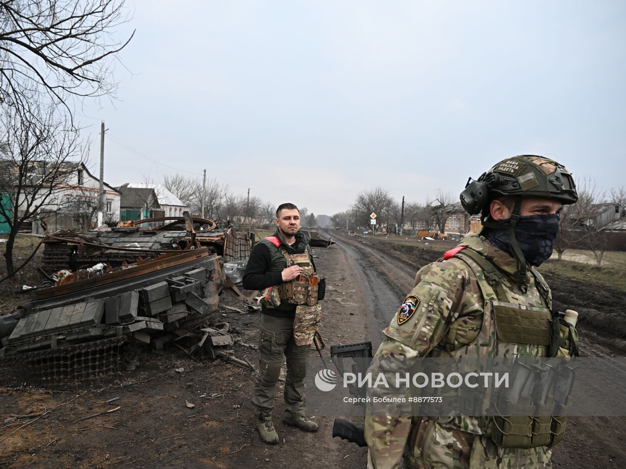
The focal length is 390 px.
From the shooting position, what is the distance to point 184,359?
4.91m

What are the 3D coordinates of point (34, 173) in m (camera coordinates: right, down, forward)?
(-6.77, -1.49, 9.25)

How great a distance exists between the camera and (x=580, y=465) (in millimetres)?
2987

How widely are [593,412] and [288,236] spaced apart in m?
3.42

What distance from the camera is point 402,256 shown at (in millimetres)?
18589

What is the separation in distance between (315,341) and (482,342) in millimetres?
2263

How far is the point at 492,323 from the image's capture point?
147 centimetres

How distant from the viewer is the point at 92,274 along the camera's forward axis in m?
4.77

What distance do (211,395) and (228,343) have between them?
3.71 feet

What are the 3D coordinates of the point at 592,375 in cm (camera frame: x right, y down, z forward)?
(334, 169, 468)

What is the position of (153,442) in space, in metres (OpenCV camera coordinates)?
(-1.29, 1.69, 3.11)

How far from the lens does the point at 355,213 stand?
6910 centimetres

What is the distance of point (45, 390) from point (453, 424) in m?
4.22

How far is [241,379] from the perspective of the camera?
4.39m

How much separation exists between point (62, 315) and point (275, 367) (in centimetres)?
243

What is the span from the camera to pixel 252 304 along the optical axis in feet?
22.4

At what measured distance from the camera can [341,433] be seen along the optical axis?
5.06 ft

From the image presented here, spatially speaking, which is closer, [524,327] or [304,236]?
[524,327]

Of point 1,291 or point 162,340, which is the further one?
point 1,291

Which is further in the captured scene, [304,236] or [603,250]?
[603,250]

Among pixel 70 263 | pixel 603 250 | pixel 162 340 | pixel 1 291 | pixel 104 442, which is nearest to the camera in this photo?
pixel 104 442

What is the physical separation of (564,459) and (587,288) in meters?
8.95

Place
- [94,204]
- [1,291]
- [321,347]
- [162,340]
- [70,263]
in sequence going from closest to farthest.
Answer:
1. [321,347]
2. [162,340]
3. [70,263]
4. [1,291]
5. [94,204]
